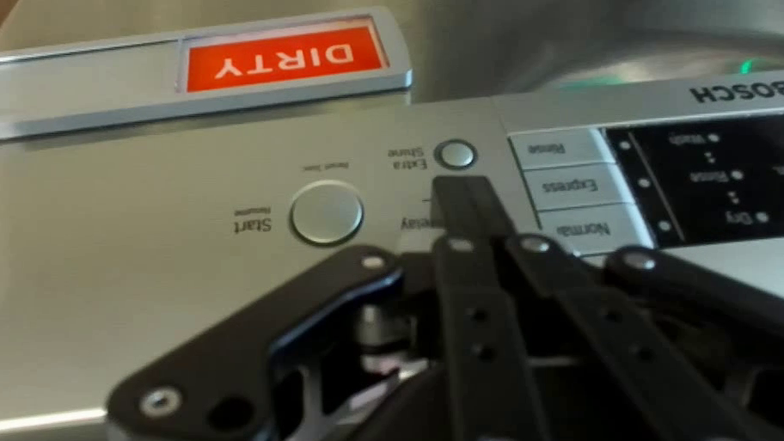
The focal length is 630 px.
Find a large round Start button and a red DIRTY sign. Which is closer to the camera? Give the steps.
Large round Start button: pixel (327, 211), depth ≈ 18.3 cm
Red DIRTY sign: pixel (283, 57), depth ≈ 25.0 cm
Compare the depths: 18.3 < 25.0
Answer: large round Start button
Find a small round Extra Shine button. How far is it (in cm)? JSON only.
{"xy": [455, 154], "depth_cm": 19.6}
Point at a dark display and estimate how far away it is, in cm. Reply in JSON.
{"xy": [777, 178], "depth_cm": 18.8}
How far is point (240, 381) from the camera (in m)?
0.090
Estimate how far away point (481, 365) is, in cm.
8.5
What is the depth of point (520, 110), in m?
0.209
